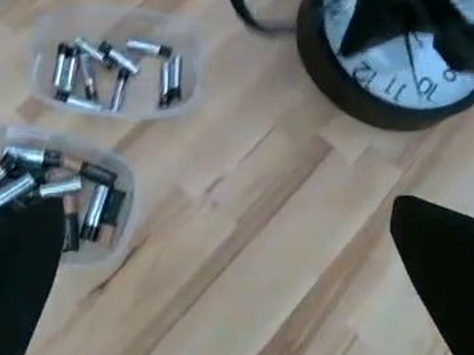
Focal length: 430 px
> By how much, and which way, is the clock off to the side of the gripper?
right by 0.184 m
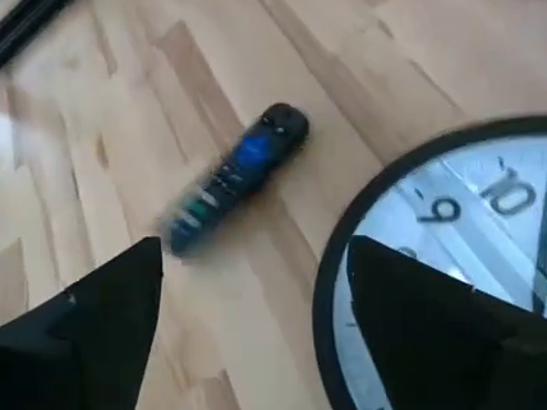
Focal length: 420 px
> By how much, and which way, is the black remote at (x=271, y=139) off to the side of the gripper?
right by 0.026 m
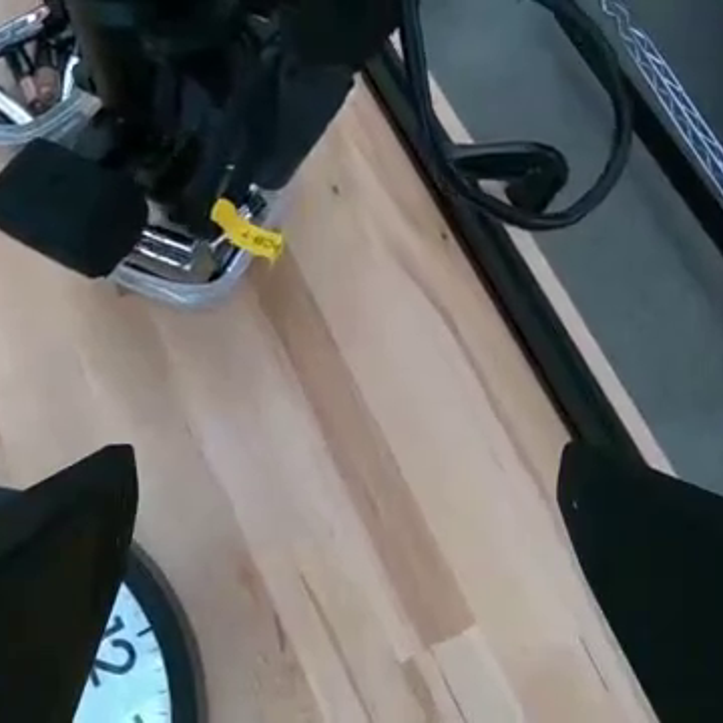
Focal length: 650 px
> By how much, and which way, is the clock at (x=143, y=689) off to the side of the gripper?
left by 0.070 m
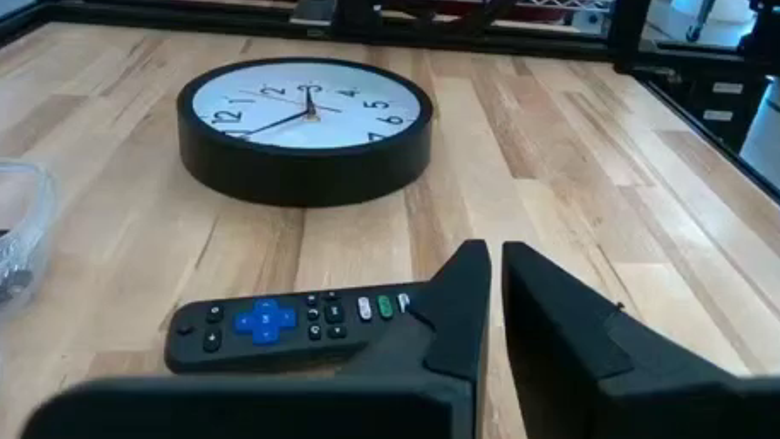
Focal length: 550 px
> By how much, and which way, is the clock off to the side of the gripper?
left by 0.124 m
